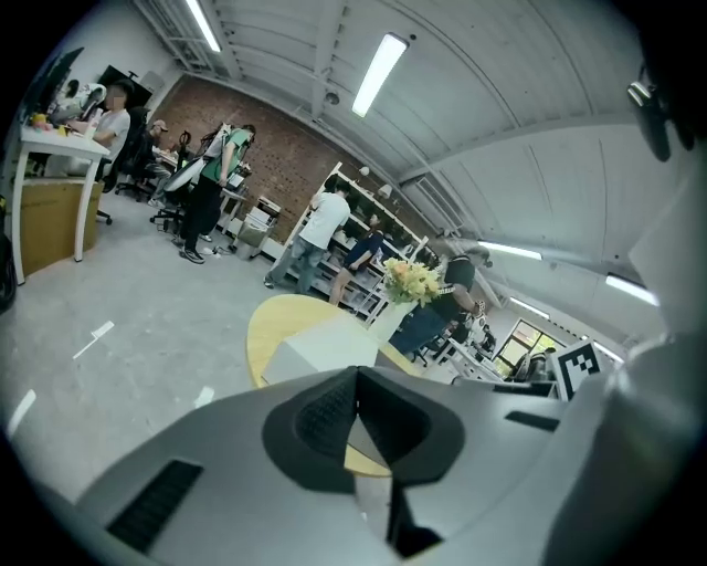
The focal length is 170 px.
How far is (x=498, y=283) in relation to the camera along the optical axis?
3.645 metres

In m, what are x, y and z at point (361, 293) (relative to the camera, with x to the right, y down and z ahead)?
(0.146, 0.143, 2.939)

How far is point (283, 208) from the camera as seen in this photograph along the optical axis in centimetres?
275.5

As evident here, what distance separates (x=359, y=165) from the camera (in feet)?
9.287

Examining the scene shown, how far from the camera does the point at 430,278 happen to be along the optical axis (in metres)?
0.465

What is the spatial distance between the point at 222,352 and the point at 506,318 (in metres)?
6.099

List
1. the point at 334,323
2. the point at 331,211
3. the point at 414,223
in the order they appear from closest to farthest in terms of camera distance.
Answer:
the point at 334,323 → the point at 331,211 → the point at 414,223

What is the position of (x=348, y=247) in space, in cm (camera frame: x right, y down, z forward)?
(-8.2, -62.7, 267.7)

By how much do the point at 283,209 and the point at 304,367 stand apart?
320.9cm

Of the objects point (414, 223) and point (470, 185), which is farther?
point (414, 223)

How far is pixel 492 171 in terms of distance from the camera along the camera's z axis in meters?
1.531

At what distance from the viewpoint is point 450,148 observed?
5.525 feet

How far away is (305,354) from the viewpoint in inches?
8.19

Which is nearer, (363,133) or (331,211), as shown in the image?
(331,211)

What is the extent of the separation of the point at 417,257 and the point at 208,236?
358.0cm

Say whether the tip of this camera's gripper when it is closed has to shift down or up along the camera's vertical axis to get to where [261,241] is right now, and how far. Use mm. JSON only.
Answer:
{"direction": "up", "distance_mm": 705}

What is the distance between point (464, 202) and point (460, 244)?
4.030ft

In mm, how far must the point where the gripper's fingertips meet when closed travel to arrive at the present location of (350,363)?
181

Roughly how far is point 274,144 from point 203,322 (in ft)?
10.503

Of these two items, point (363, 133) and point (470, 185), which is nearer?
point (470, 185)

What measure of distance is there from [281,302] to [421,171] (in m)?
3.011

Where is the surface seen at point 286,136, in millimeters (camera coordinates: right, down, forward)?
(-1231, -2749, 2346)

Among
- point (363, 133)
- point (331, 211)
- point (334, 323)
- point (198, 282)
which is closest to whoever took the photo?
point (334, 323)

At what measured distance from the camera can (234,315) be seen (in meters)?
1.216

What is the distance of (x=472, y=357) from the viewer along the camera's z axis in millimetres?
1532

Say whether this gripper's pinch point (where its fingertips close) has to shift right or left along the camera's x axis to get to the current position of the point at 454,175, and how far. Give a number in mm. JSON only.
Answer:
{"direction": "right", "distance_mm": 1566}

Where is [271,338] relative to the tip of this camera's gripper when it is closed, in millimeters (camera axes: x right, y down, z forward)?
(-171, 53, 193)
